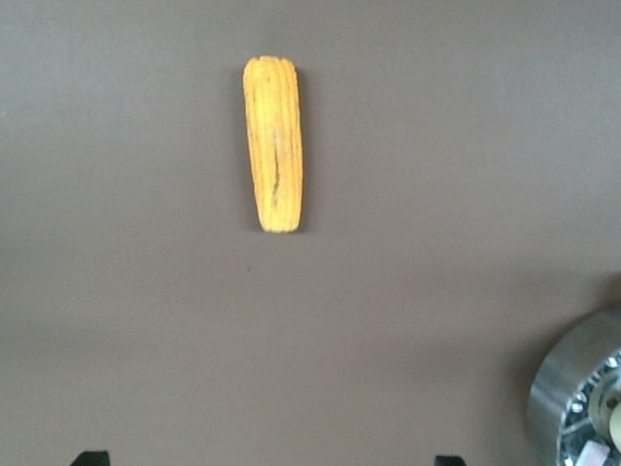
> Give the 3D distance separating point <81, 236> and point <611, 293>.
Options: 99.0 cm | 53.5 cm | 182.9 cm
53.5 cm
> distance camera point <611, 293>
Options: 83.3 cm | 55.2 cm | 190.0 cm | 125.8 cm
55.2 cm
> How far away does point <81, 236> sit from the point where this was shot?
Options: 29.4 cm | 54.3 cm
54.3 cm
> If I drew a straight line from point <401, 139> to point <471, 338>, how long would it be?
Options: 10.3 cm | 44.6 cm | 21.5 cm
21.5 cm
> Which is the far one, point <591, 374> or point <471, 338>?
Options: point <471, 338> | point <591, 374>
point <471, 338>
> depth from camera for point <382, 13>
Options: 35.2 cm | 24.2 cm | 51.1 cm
51.1 cm
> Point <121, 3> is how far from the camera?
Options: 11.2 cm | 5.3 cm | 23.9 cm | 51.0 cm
51.0 cm
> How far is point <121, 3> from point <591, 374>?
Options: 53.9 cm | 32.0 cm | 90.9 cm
53.9 cm
